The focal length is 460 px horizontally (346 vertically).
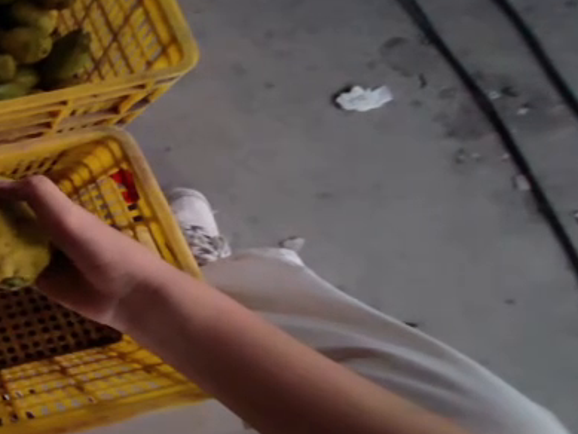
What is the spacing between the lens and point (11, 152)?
1.324 feet

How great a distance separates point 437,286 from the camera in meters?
0.975

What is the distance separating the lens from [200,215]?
2.352ft

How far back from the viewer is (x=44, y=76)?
62.1 centimetres

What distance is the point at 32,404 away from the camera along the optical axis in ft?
1.390

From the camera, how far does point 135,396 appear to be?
438mm

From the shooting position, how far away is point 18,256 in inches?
8.82
